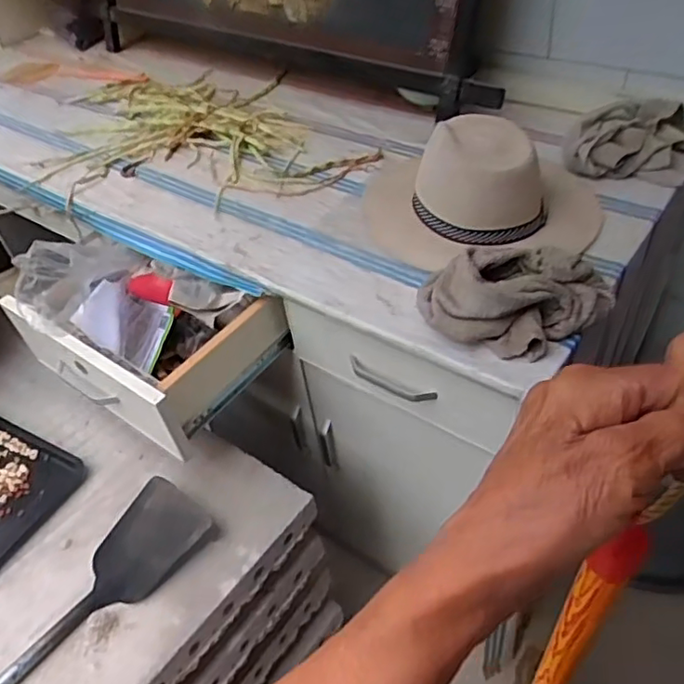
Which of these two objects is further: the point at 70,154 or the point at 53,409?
the point at 70,154

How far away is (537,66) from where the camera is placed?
111.8cm

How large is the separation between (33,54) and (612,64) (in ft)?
4.440

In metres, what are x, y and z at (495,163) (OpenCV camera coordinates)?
(0.199, -0.231, 0.798)

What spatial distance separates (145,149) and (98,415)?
50.0 cm

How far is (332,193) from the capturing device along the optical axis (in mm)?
978

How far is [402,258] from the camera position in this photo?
0.854 m

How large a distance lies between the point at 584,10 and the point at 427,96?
0.299 m

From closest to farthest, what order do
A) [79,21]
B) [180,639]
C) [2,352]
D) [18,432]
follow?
[180,639] → [18,432] → [2,352] → [79,21]

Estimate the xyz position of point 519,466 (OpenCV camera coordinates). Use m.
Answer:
(0.065, 0.046, 0.225)

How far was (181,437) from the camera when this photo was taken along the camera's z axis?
0.811 m

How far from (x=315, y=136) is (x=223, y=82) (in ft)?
1.282

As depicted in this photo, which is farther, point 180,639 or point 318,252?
point 318,252

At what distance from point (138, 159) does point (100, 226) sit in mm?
162

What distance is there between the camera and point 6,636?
77.0cm

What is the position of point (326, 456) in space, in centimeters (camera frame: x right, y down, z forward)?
(-2.8, 21.1, 113.8)

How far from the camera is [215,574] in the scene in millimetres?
810

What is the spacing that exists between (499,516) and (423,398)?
0.575 metres

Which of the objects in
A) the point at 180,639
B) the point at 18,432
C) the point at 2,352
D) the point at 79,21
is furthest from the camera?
the point at 79,21

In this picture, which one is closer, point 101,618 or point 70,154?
point 101,618

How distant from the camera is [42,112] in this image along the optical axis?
1329 mm

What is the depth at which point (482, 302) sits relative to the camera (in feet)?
2.225

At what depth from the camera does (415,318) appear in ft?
2.529
